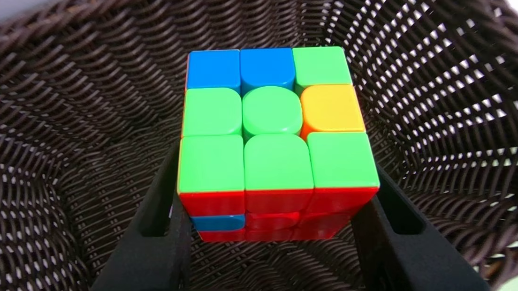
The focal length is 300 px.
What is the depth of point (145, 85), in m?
0.20
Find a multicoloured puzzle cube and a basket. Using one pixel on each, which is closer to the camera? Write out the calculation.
Multicoloured puzzle cube: at (278, 180), depth ≈ 9.0 cm
Basket: at (63, 79), depth ≈ 17.0 cm
Compare the depths: 9.0 < 17.0
Answer: multicoloured puzzle cube
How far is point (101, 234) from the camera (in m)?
0.21
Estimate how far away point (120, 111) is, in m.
0.21
